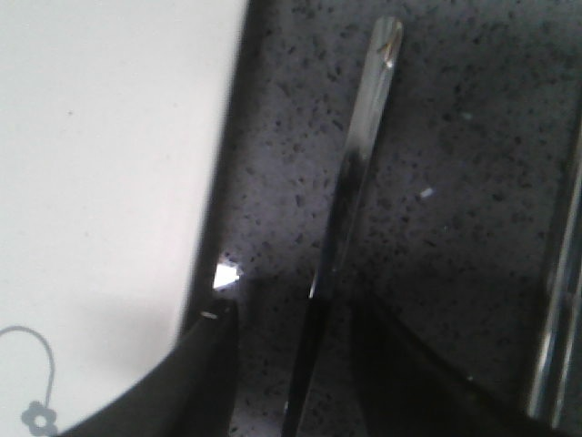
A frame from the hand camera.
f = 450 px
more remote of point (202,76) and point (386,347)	Point (202,76)
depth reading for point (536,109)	12.8 cm
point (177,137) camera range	13.3 cm
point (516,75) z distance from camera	12.8 cm
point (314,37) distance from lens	13.2 cm
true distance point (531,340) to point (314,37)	10.7 cm
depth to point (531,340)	12.9 cm
